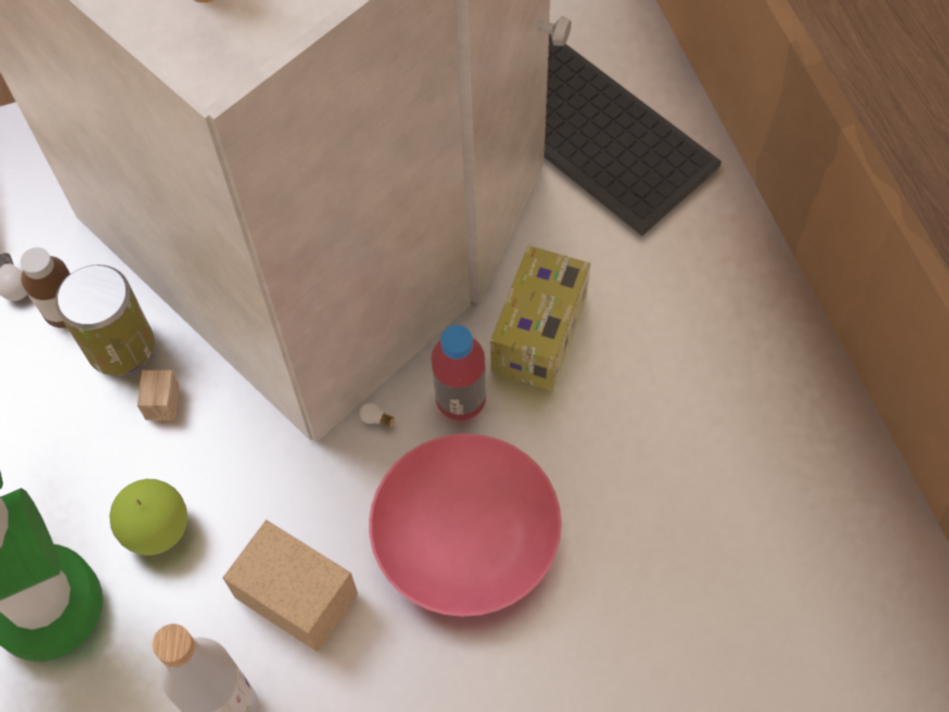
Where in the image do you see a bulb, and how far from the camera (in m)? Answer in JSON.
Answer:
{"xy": [10, 279], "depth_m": 1.418}

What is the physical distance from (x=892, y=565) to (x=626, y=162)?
518mm

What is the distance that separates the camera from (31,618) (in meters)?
1.22

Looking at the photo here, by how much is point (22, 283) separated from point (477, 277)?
466 millimetres

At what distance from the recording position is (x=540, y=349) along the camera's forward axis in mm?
1324

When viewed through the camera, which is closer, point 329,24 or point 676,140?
point 329,24

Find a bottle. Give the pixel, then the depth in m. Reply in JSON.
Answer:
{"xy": [201, 673], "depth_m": 1.078}

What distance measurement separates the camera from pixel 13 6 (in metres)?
1.07

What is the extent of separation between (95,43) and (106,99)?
0.09 meters

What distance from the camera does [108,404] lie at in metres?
1.39

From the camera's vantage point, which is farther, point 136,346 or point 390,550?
point 136,346

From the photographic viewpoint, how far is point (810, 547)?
129.8 cm

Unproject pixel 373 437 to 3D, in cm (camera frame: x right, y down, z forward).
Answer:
(-10.2, 8.3, 136.2)

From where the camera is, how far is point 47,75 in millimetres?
1139

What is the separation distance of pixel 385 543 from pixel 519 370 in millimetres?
226

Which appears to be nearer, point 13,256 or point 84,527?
point 84,527

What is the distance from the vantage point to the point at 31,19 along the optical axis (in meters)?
1.05

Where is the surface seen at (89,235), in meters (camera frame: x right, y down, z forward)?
(-0.426, -0.134, 1.483)

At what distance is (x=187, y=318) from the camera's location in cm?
140.7
